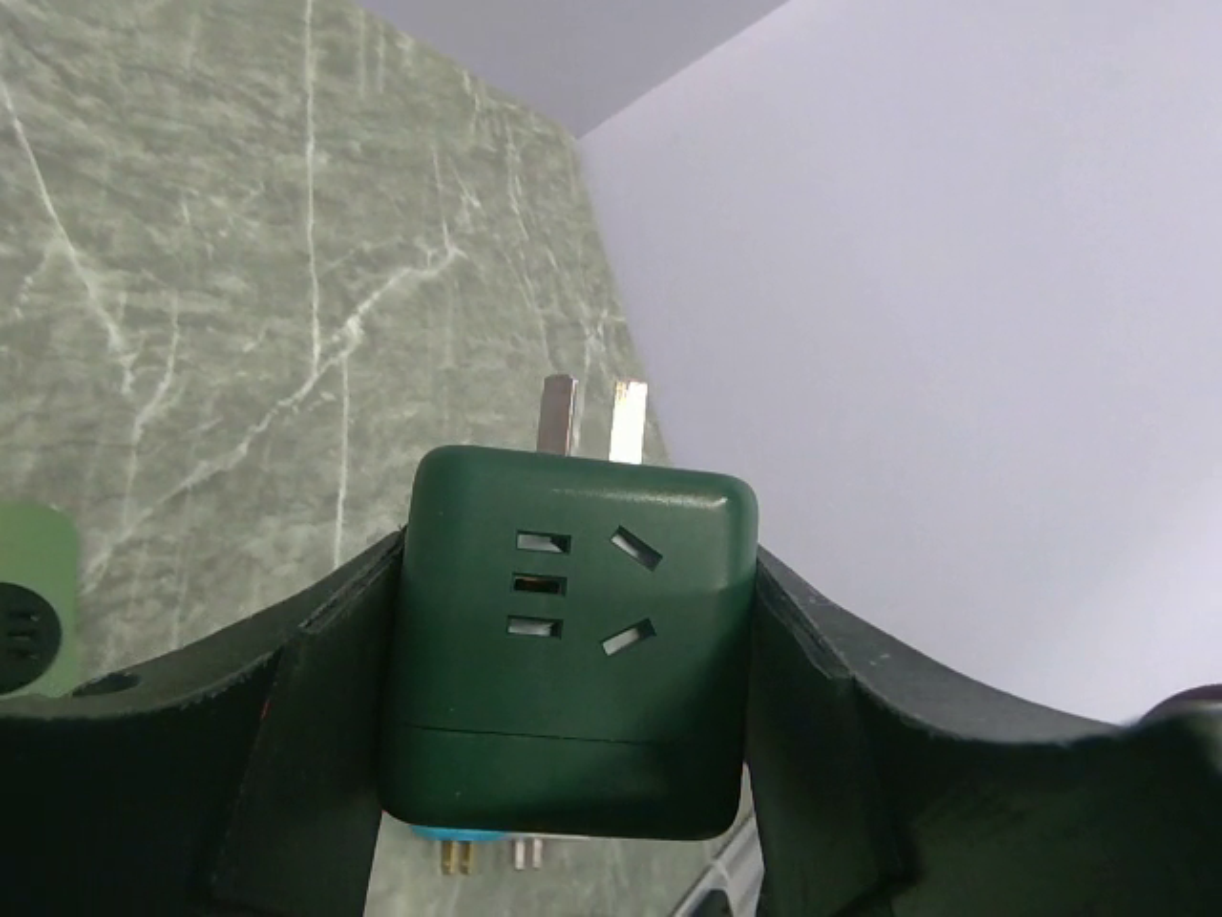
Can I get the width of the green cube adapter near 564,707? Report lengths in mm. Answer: 53 mm.
